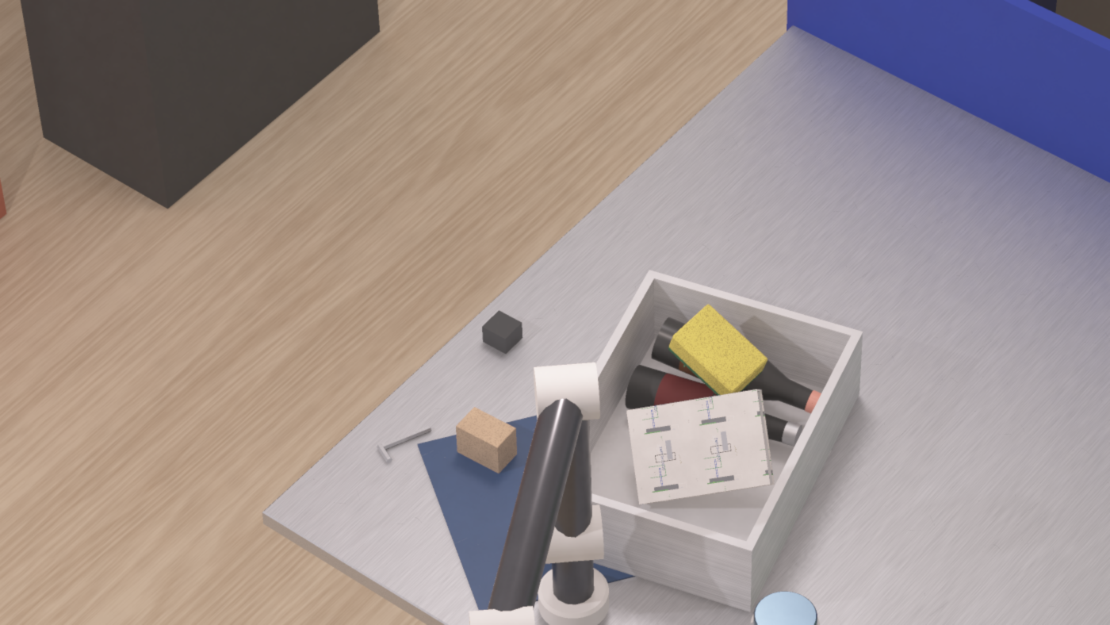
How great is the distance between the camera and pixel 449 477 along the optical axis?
15.930 feet

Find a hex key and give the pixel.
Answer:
[400,440]

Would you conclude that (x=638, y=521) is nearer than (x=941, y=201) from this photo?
Yes

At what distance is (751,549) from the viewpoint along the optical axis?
4605 millimetres

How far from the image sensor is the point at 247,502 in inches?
221.66

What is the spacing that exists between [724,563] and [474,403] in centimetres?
48.0

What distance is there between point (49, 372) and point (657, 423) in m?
1.384

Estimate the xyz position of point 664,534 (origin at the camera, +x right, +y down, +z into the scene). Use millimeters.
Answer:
(136, 276, 4651)

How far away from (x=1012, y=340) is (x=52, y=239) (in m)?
1.759

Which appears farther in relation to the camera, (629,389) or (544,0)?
(544,0)

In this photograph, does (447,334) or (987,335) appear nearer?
(987,335)

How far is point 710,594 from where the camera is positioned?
4.698 meters

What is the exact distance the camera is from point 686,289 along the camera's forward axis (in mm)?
4918

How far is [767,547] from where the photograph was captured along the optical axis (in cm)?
468.1

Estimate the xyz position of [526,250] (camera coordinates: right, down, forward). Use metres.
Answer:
(-0.045, -0.100, 5.984)

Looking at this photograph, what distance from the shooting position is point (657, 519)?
4642 millimetres

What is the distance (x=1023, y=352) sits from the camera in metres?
4.989

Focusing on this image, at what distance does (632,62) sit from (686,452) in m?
1.623

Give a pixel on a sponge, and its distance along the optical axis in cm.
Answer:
(717,352), 481.7 cm
